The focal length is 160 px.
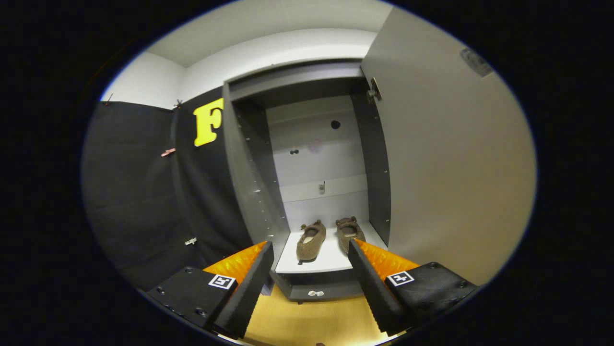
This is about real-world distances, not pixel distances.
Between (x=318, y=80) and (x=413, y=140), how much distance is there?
27.9 cm

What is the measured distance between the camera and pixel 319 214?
64.0 cm

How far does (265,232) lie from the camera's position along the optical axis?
41.5 cm

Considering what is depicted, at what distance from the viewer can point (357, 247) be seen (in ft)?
0.410

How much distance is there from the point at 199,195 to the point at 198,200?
0.047 meters

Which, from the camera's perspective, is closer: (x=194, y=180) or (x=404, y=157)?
(x=404, y=157)

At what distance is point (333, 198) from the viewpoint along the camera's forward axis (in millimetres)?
624

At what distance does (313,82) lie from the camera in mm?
329

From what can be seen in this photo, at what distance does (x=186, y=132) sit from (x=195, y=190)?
462mm

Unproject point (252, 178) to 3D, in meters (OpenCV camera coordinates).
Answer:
(-0.158, -0.003, 0.404)

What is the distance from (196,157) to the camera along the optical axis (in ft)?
2.644

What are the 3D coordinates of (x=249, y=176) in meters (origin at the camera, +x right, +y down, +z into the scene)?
(-0.160, -0.010, 0.386)

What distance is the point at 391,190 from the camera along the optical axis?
35.3cm

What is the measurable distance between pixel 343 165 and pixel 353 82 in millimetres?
353

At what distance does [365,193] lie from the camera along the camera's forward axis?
0.613 meters

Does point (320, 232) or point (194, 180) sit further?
point (194, 180)

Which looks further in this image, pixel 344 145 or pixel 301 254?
pixel 344 145
